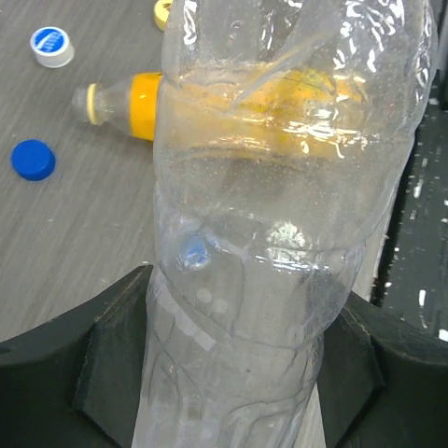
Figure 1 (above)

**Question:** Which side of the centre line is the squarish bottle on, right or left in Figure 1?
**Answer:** Right.

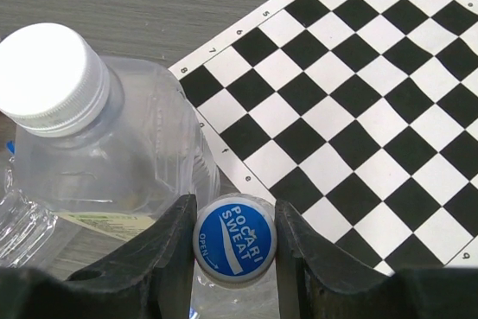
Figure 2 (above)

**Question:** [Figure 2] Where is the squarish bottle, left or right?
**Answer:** Left.

